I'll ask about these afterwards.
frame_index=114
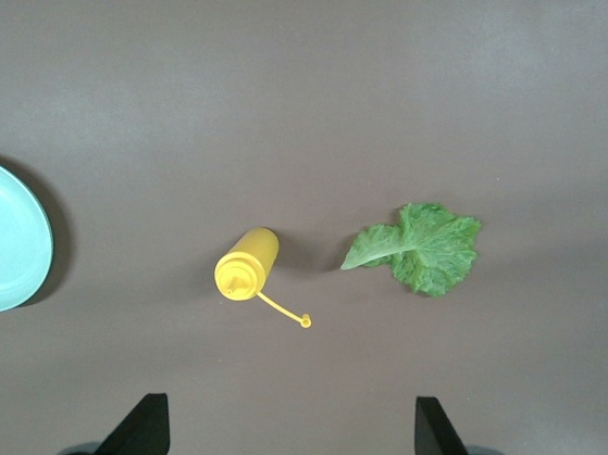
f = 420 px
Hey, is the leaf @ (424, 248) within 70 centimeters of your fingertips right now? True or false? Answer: true
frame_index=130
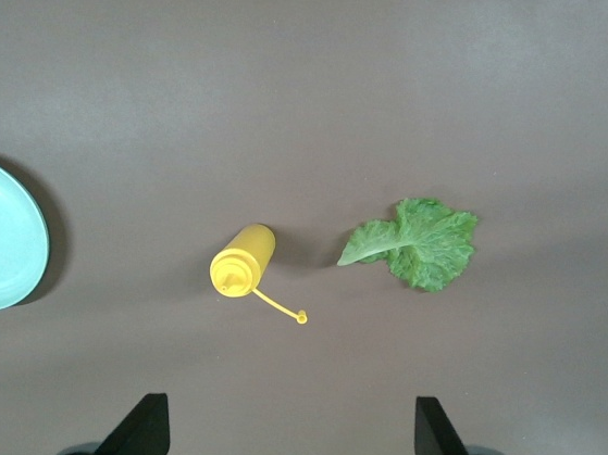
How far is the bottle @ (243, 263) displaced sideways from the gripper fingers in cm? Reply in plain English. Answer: The left-right offset of the bottle @ (243, 263) with respect to the end effector is 6.0 centimeters to the left.
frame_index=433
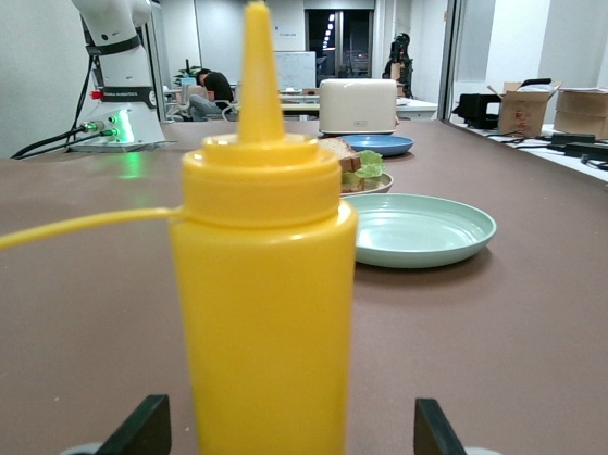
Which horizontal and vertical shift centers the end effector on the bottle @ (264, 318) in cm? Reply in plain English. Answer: To line the gripper up with the bottle @ (264, 318), it should move 0.3 centimeters to the left and 5.4 centimeters up.
